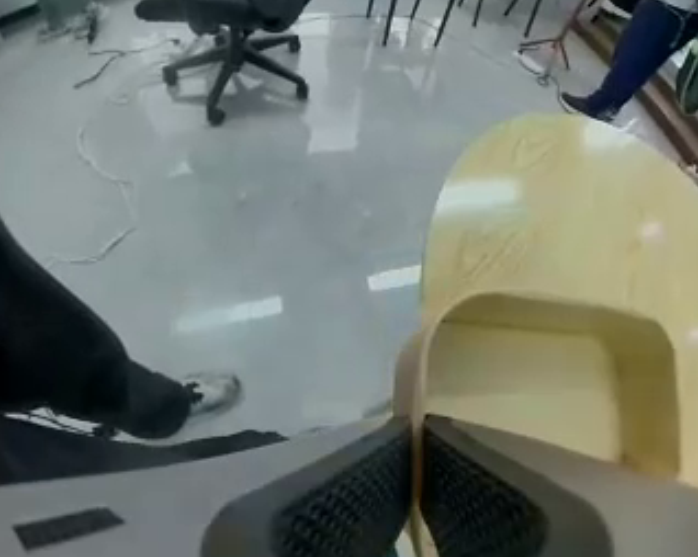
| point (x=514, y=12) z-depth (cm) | 207.5 |
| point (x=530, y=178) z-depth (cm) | 30.3 |
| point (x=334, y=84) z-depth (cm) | 141.4 |
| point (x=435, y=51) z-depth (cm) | 163.1 |
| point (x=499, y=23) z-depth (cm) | 193.3 |
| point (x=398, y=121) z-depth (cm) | 134.9 |
